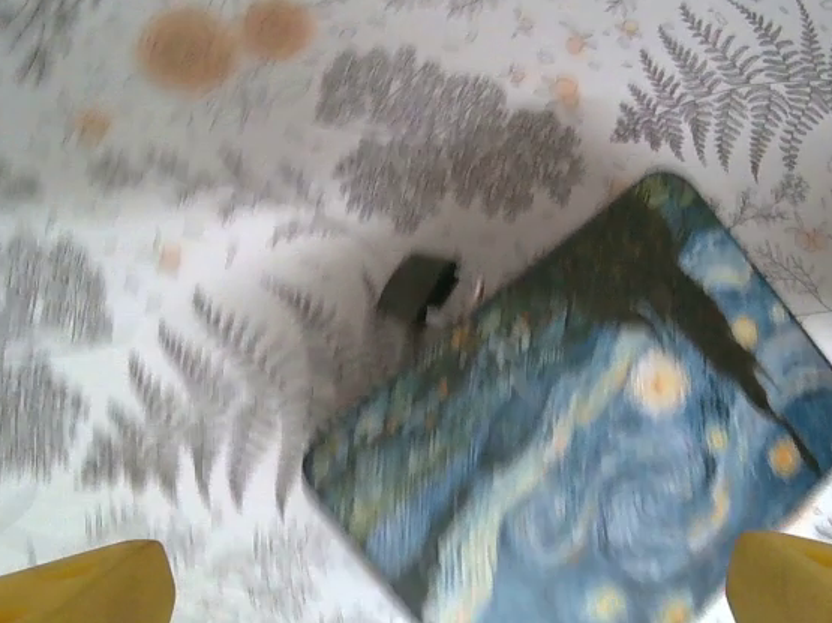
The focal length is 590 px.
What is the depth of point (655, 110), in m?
0.299
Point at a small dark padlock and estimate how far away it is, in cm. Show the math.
Pixel: (420, 286)
Endpoints: (399, 319), (437, 258)
Apparent size = sqrt((437 - 399)^2 + (319 - 258)^2) = 72 px
Actual size: about 3.1 cm
Depth = focal length * actual size / apparent size = 590 * 3.1 / 72 = 25.4 cm
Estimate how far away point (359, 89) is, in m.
0.272
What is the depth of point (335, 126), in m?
0.268
